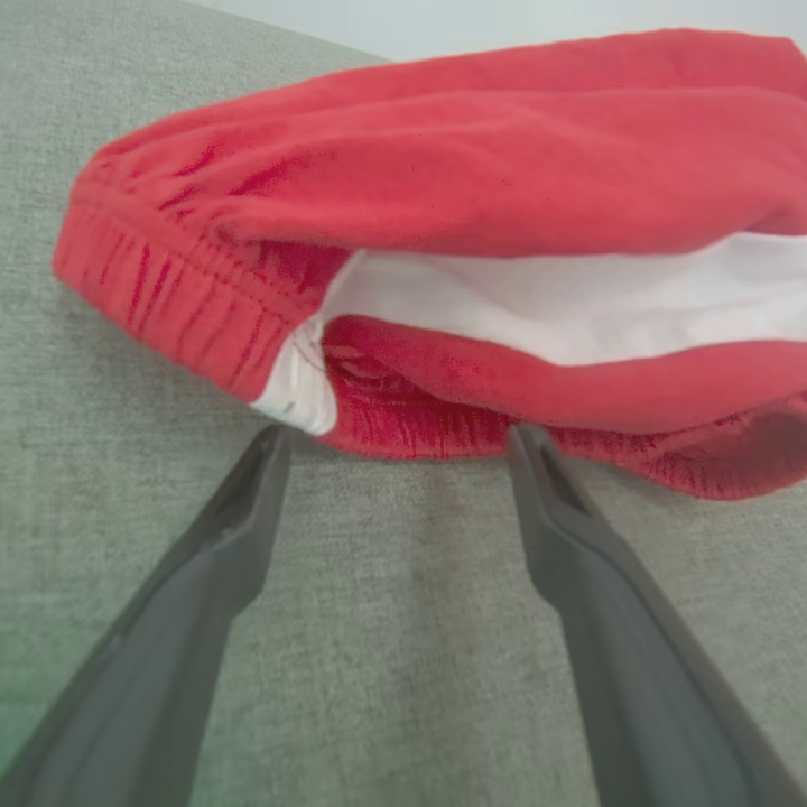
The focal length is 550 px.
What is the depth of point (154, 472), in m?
0.104
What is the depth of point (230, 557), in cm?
7.8
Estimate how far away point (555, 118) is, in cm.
10.7
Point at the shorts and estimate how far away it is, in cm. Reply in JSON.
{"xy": [482, 191], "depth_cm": 8.9}
